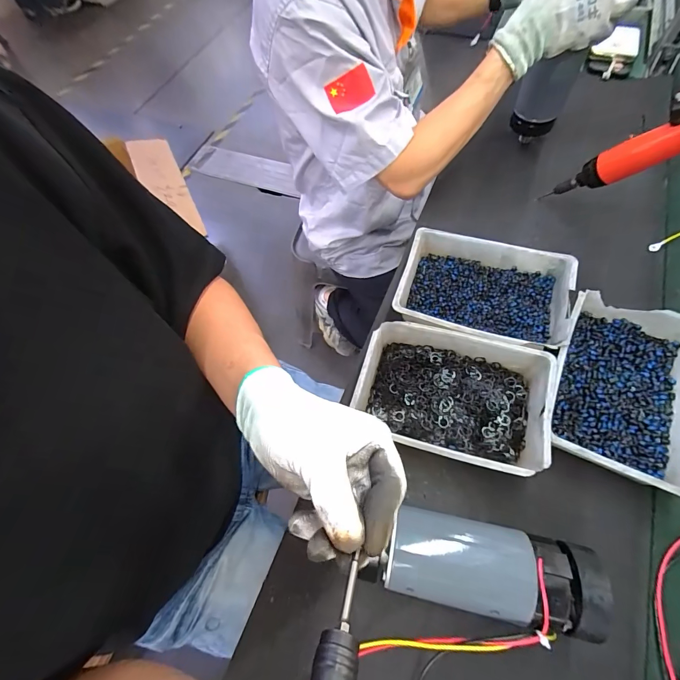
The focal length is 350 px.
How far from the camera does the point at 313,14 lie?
1.291 ft

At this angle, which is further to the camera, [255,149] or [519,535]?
[255,149]

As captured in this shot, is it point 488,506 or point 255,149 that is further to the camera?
point 255,149

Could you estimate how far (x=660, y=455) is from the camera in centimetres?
36.7

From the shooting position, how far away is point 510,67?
1.442 ft

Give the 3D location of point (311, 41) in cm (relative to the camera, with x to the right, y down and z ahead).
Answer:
(-3.3, -35.4, 41.3)

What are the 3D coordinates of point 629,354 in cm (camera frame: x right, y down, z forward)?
(35.7, 1.7, 42.9)

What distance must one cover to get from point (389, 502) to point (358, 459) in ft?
0.13

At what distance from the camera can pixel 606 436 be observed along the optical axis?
0.39 meters

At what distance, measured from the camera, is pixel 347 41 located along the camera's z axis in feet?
1.37

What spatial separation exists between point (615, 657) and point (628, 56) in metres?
0.99

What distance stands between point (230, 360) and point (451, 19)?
884 millimetres

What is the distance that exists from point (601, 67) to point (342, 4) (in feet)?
2.05

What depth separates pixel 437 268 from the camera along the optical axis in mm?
495

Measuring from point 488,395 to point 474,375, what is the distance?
0.091 ft

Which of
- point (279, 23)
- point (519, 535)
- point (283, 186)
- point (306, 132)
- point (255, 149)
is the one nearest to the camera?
point (519, 535)

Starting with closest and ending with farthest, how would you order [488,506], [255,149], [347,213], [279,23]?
[488,506], [279,23], [347,213], [255,149]

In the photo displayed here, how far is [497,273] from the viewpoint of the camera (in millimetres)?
493

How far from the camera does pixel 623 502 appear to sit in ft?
1.21

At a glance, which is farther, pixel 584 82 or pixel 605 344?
pixel 584 82

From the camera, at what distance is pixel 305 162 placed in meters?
0.65

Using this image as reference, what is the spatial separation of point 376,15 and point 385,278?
0.42 meters

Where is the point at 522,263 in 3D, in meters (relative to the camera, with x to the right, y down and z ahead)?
(0.249, -0.105, 0.476)
